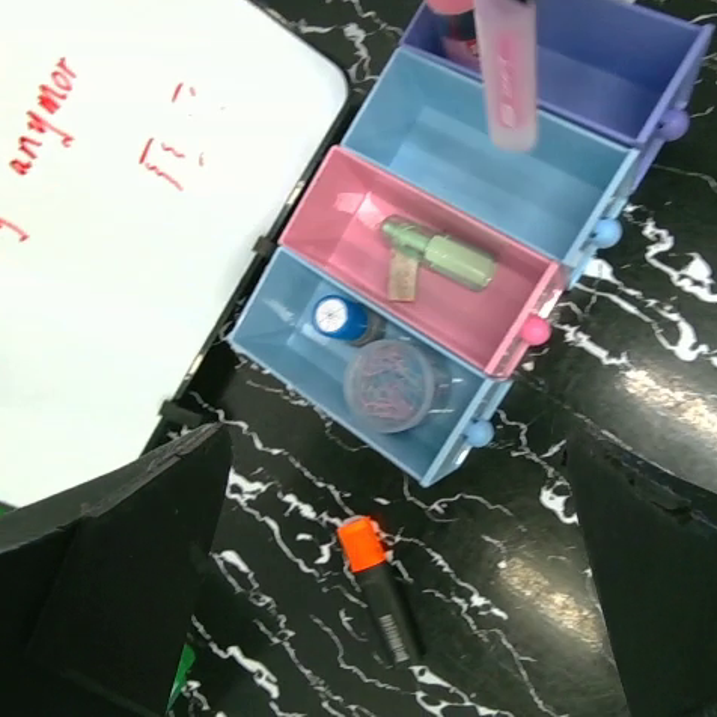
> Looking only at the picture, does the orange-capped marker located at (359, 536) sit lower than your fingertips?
Yes.
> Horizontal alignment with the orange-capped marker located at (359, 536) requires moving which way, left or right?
left
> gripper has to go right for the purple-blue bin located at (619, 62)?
Yes.
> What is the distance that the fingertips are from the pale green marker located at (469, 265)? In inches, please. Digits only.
10.6
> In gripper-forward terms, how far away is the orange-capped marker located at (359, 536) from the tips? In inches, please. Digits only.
3.6
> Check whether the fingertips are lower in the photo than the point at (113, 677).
No.
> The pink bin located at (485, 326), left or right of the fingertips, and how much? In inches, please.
right by 2.2
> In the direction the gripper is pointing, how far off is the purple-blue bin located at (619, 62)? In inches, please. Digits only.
12.5
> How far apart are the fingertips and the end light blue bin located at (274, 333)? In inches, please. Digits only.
12.0
